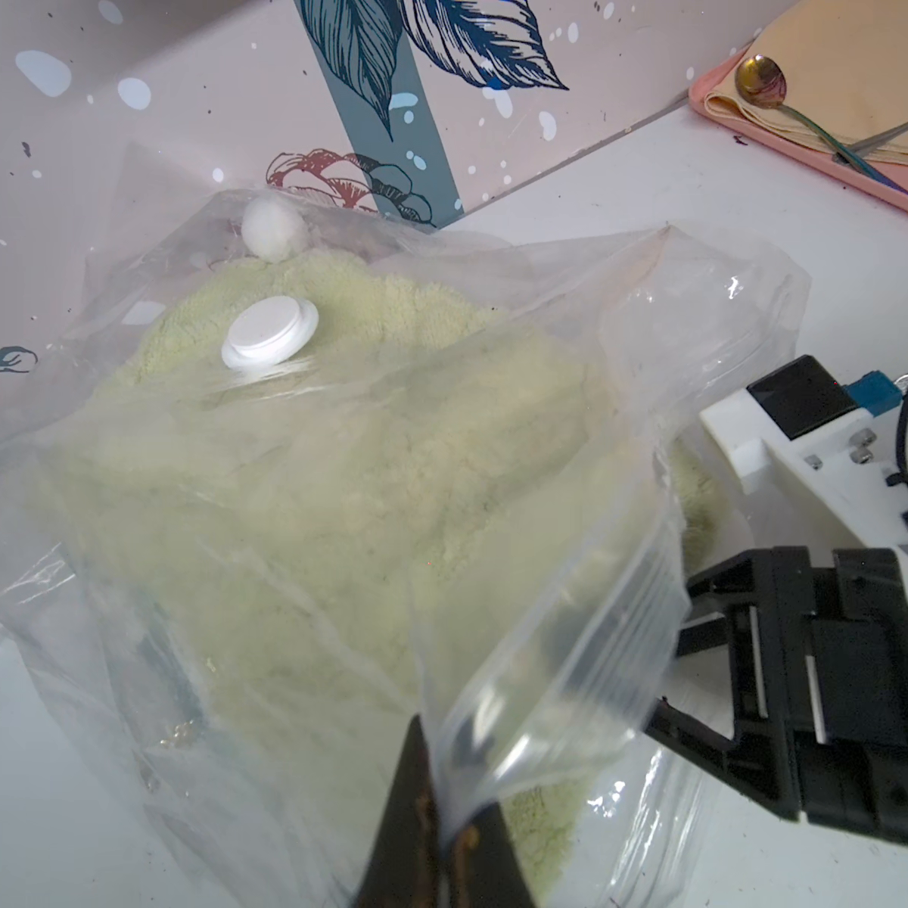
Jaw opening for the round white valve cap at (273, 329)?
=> It measures about 5.8 cm.
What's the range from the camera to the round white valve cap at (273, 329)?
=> The camera is 27.8 cm from the round white valve cap at (273, 329).
